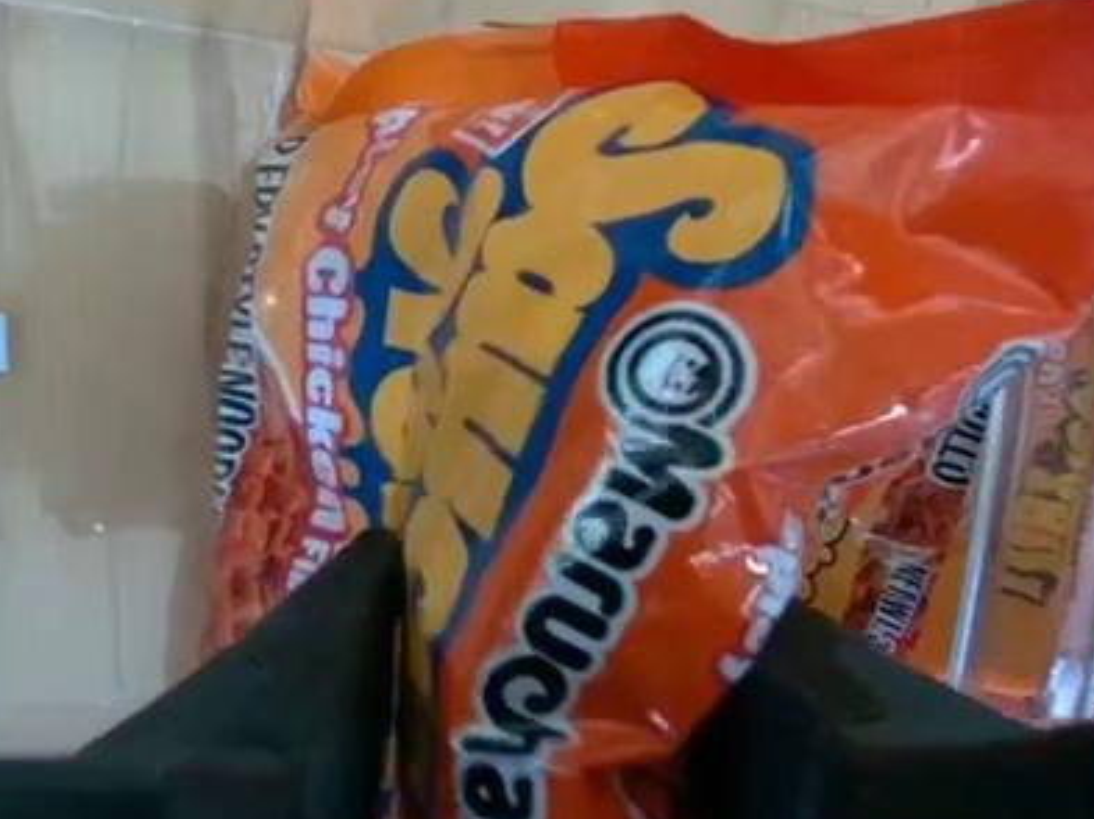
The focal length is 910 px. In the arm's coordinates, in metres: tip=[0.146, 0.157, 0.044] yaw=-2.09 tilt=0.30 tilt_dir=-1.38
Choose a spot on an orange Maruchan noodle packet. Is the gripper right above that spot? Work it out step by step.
Orange Maruchan noodle packet: pixel (649, 394)
Going straight down, the gripper lands at: (504, 573)
Error right in the picture ≈ -0.001 m
Error up in the picture ≈ 0.027 m
Picture right, in the arm's axes = (cos(yaw), sin(yaw)) = (cos(-2.09), sin(-2.09)) = (-0.496, -0.868)
Picture up, in the arm's axes = (-sin(yaw), cos(yaw)) = (0.868, -0.496)
Move = error right × picture right + error up × picture up = -0.001 × (-0.496, -0.868) + 0.027 × (0.868, -0.496) = (0.024, -0.013) m
New position = tip + move = (0.146, 0.157) + (0.024, -0.013) = (0.170, 0.144) m
Distance to move = √(0.024² + (-0.013)²) = 0.027 m
Lined up (within 0.02 m)? 0.027 ≥ 0.02, so no
